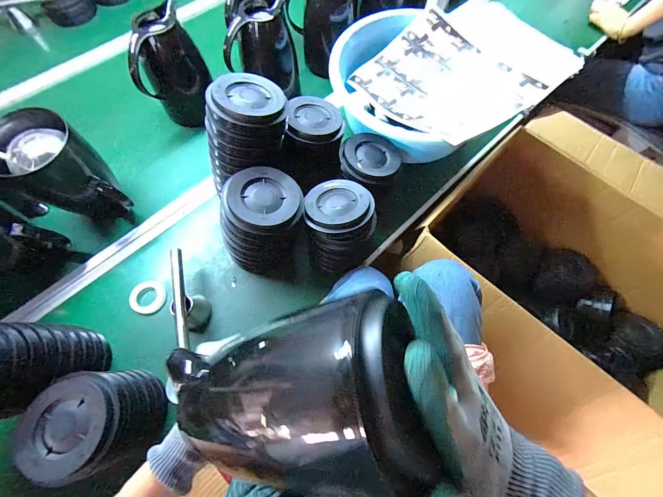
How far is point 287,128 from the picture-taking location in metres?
0.504

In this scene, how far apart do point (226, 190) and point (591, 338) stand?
0.984m

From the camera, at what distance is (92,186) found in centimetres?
51.5

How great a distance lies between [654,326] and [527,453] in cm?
89.8

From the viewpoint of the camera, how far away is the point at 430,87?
2.114ft

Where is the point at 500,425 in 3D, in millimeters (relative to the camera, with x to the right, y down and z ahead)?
(122, 128, 213)

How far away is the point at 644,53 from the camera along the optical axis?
39.64 inches

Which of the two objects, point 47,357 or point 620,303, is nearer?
point 47,357

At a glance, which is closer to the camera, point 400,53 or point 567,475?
point 567,475

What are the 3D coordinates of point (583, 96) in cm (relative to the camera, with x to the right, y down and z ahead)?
(102.2, -61.8, 119.5)

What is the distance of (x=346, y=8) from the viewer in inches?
26.40

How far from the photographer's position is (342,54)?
0.620 meters

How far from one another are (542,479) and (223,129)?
1.776ft

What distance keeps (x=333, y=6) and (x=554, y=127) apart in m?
0.624

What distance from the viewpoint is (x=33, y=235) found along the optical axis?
498 mm

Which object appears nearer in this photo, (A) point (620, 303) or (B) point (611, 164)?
(B) point (611, 164)

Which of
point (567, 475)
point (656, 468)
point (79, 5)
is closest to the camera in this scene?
point (567, 475)

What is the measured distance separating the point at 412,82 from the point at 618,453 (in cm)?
80.6

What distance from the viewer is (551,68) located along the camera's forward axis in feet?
2.465

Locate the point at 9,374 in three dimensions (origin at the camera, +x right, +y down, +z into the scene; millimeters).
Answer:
(-399, 157, 366)

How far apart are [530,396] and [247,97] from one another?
2.454 feet

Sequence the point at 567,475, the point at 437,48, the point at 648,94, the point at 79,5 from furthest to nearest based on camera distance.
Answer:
the point at 648,94, the point at 79,5, the point at 437,48, the point at 567,475

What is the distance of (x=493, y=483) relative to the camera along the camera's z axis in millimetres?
193
